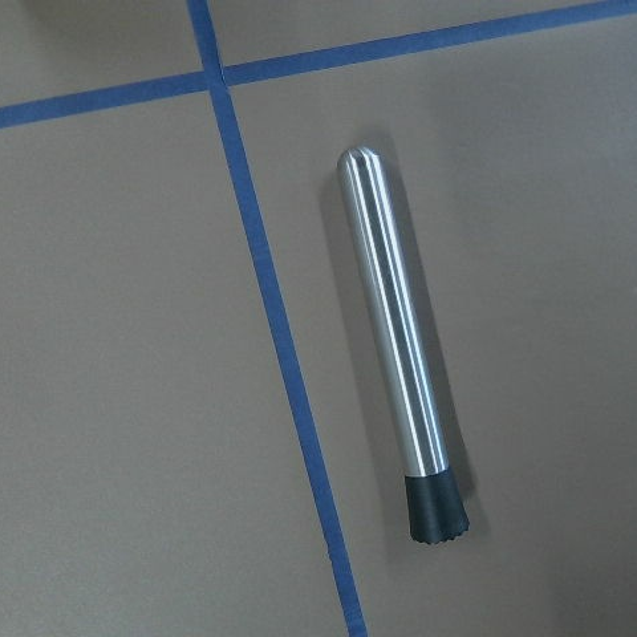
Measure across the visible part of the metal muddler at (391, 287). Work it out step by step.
Real size ≈ 20.6 cm
Opposite edges: (363, 147), (442, 540)
Apparent size = √((442 - 363)² + (540 - 147)²) = 401 px
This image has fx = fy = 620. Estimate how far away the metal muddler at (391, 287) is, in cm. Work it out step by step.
Depth = focal length · real size / apparent size = 620 · 20.6 / 401 = 31.9 cm
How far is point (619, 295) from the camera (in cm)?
36.0
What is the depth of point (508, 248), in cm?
34.6
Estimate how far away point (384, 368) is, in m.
0.325
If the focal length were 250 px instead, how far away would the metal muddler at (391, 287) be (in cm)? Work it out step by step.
Depth = focal length · real size / apparent size = 250 · 20.6 / 401 = 12.8 cm
